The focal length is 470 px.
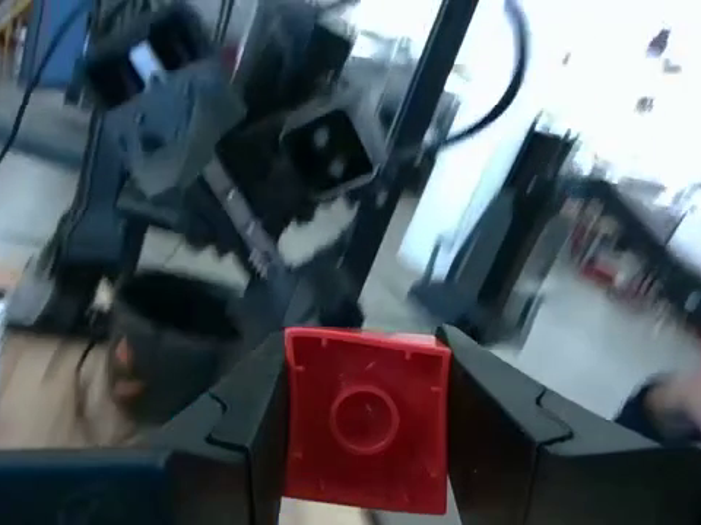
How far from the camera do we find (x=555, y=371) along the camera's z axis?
319.9 cm

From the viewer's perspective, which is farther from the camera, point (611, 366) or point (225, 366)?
point (611, 366)

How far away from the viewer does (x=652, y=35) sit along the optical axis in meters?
3.569

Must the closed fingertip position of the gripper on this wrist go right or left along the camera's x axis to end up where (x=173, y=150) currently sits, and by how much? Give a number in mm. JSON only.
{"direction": "left", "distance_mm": 71}

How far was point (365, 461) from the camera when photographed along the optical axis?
3.43 inches

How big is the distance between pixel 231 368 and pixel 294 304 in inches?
12.05

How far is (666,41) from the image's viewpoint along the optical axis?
355.9cm

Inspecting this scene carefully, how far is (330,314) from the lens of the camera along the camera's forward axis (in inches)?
9.41

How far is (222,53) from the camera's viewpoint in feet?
0.664

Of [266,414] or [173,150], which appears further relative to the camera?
[173,150]

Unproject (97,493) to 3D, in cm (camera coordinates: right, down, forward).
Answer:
(-1.9, 1.7, 3.4)

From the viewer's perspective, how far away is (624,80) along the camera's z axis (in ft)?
12.162

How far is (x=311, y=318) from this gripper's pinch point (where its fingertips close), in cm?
12.1

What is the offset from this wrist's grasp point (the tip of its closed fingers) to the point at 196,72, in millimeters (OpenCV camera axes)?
(-67, -100, 85)

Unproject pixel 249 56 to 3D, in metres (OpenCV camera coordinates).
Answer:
(-0.061, -0.123, 0.278)

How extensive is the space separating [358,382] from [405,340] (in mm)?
12

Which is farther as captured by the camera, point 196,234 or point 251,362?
point 196,234

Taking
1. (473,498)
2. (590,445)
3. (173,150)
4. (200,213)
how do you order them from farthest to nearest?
(200,213)
(173,150)
(473,498)
(590,445)

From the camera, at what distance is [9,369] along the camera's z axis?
50.9cm

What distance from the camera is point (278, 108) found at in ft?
0.937

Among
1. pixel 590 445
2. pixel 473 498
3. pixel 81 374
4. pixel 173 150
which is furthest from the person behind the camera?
pixel 81 374

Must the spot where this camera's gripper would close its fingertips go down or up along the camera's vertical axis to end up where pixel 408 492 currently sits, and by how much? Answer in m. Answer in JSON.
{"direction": "down", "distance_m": 0.022}

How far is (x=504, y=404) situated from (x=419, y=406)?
2.0 cm

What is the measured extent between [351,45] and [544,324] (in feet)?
13.339

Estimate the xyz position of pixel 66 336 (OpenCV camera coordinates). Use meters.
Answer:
(-0.372, 0.097, 0.591)

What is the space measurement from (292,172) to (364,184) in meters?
0.038

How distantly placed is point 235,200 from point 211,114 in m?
0.051
